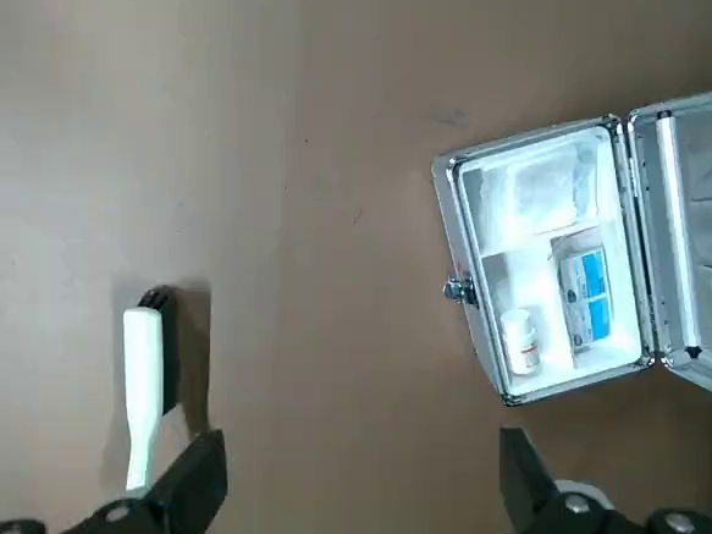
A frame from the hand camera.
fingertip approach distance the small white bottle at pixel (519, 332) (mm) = 305
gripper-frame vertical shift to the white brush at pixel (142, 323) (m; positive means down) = 0.043
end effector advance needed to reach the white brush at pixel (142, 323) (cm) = 33.2
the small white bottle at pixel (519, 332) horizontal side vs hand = right
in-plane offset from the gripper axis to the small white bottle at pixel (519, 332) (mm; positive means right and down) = (132, 45)
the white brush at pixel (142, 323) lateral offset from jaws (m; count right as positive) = -0.254
